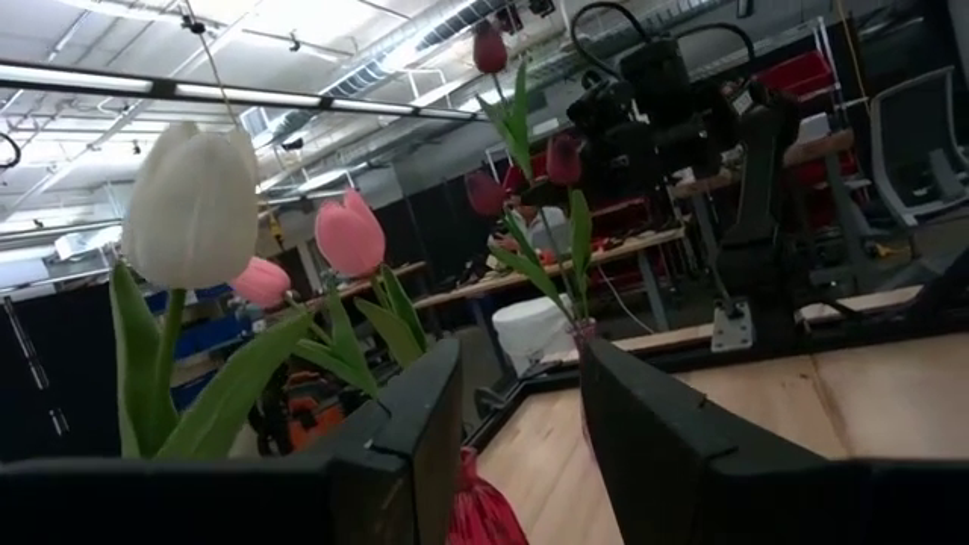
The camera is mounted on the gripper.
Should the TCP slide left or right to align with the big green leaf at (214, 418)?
left
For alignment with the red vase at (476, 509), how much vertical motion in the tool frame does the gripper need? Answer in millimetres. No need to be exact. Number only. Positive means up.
-244
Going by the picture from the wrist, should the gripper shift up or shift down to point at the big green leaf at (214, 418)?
down
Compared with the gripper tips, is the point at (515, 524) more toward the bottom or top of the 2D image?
bottom
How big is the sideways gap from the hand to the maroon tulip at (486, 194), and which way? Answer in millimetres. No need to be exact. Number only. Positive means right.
-13
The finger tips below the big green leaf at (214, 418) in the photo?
no
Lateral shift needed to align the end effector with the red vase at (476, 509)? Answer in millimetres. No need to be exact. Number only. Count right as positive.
-20
